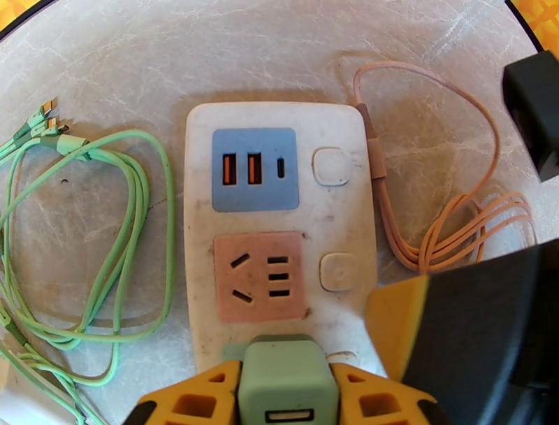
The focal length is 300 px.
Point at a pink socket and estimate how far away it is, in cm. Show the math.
Position in the image: (260, 277)
Edges: (256, 233), (262, 321)
Size in the image = sqrt((262 - 256)^2 + (321 - 233)^2) = 88 px
Actual size ≈ 3.3 cm
Distance = focal length * actual size / size in the image = 300 * 3.3 / 88 = 11.2 cm
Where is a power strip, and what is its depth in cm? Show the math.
Position in the image: (342, 224)
Edges: (184, 243), (375, 234)
Size in the image = sqrt((375 - 184)^2 + (243 - 234)^2) = 191 px
Actual size ≈ 7.6 cm
Distance = focal length * actual size / size in the image = 300 * 7.6 / 191 = 11.9 cm
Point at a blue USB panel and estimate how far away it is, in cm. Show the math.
Position in the image: (255, 170)
Edges: (212, 170), (297, 169)
Size in the image = sqrt((297 - 212)^2 + (170 - 169)^2) = 85 px
Actual size ≈ 3.3 cm
Distance = focal length * actual size / size in the image = 300 * 3.3 / 85 = 11.6 cm
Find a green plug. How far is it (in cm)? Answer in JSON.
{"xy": [286, 370], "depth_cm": 7.2}
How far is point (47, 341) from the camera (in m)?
0.12
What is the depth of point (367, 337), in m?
0.11
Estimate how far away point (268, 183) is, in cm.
11.2
